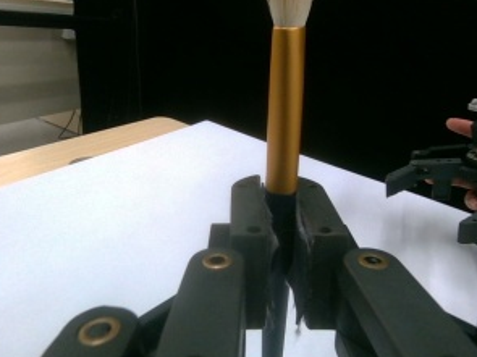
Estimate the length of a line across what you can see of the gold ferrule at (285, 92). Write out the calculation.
Real span ≈ 4.1 cm
Endpoints: (281, 193), (289, 28)
Span in the image = √((289 − 281)² + (193 − 28)²) = 165 px
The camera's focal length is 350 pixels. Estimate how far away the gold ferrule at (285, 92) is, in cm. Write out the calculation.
Depth = focal length × real span / span in the image = 350 × 4.1 / 165 = 8.7 cm
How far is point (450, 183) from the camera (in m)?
0.380
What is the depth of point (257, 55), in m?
1.168
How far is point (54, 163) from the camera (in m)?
0.453
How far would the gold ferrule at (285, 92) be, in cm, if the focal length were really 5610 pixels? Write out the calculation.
Depth = focal length × real span / span in the image = 5610 × 4.1 / 165 = 139.4 cm
